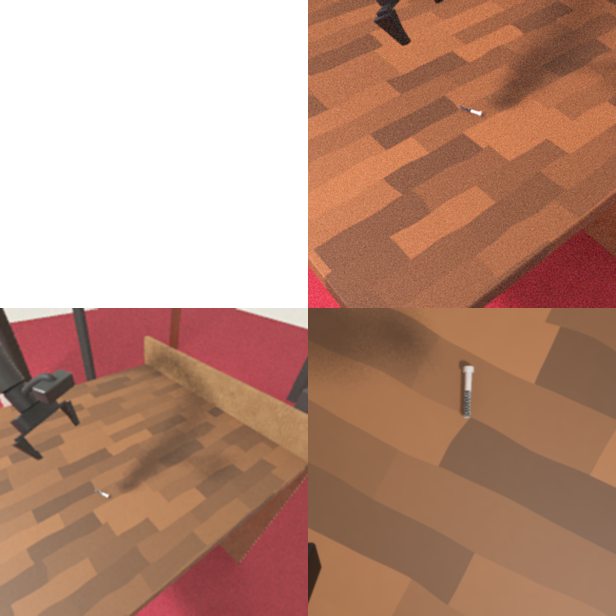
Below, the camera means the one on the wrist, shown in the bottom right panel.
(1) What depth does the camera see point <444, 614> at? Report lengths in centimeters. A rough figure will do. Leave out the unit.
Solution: 26
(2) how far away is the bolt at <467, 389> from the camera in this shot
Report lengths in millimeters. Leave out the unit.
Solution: 251
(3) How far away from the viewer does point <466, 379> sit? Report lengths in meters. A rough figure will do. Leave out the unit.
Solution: 0.25
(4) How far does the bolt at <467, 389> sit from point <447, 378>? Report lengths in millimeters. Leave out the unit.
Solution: 18
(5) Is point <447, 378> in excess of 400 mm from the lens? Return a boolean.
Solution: False
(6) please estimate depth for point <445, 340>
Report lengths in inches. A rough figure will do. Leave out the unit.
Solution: 10
